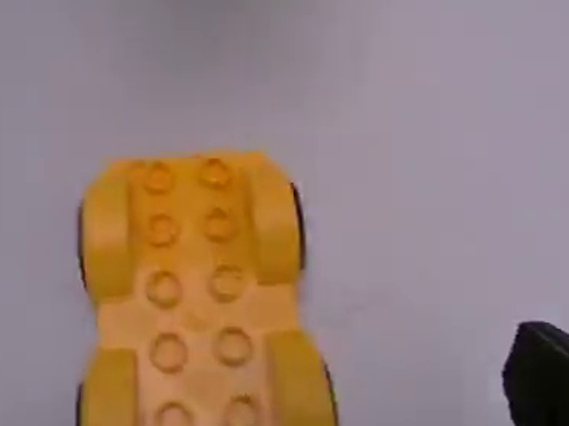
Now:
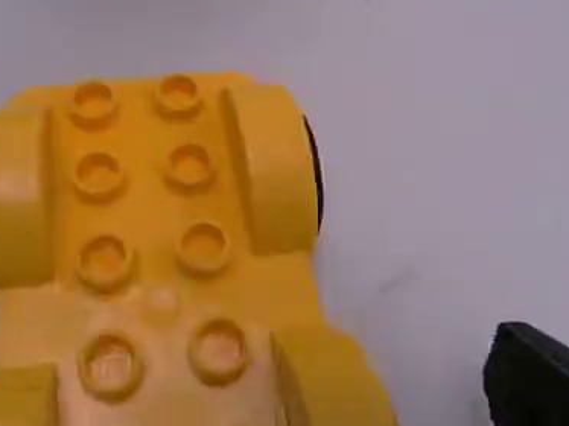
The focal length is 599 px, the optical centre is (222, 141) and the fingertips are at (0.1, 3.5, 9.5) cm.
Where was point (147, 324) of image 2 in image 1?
[190, 327]
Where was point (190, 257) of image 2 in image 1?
[218, 286]
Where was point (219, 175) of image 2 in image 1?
[238, 231]
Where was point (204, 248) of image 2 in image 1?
[226, 280]
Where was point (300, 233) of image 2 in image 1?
[287, 272]
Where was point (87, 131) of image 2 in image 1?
[154, 197]
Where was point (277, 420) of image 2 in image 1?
[267, 390]
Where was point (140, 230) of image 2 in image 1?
[187, 266]
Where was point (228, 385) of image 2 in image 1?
[238, 367]
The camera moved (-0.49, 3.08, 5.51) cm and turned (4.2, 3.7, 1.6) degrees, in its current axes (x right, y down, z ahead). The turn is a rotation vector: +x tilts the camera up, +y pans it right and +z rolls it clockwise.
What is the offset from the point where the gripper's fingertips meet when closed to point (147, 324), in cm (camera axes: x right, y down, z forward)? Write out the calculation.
In image 1: (190, 327)
Lens distortion: small
With the camera's turn undone = (190, 327) rotated by (-4.2, -3.7, -1.6) degrees = (156, 379)
Shift in y = 379 - 324 = 55 px
Pixels from centre = 379 - 141 = 238 px
Depth = (focal length · move down - pixels from centre · move ahead) / shift = (599 · 3.08 - 238 · 5.51) / 55 = (1844.92 - 1311.38) / 55 = 533.54 / 55 = 9.7 cm
Right of the camera = (x - centre x) · depth / focal length = (147 - 222) · 9.7 / 599 = -1.2 cm
Down from the camera = (y - centre y) · depth / focal length = (324 - 141) · 9.7 / 599 = 3.0 cm
Offset = (right, down, depth) - fingertips = (-1.2, 3.0, 9.7) - (0.1, 3.5, 9.5) = (-1.3, -0.5, 0.2) cm
Would the fingertips close on that exact spot? yes
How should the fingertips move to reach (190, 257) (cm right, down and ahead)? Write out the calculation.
In image 1: (218, 286)
Lens distortion: small
With the camera's turn undone = (218, 286) rotated by (-4.2, -3.7, -1.6) degrees = (184, 334)
Shift in y = 334 - 257 = 77 px
Pixels from centre = 334 - 141 = 193 px
Depth = (focal length · move down - pixels from centre · move ahead) / shift = (599 · 3.08 - 193 · 5.51) / 77 = (1844.92 - 1063.43) / 77 = 781.49 / 77 = 10.1 cm
Right of the camera = (x - centre x) · depth / focal length = (190 - 222) · 10.1 / 599 = -0.5 cm
Down from the camera = (y - centre y) · depth / focal length = (257 - 141) · 10.1 / 599 = 2.0 cm
Offset = (right, down, depth) - fingertips = (-0.5, 2.0, 10.1) - (0.1, 3.5, 9.5) = (-0.6, -1.5, 0.6) cm
Would the fingertips close on that exact spot? maybe
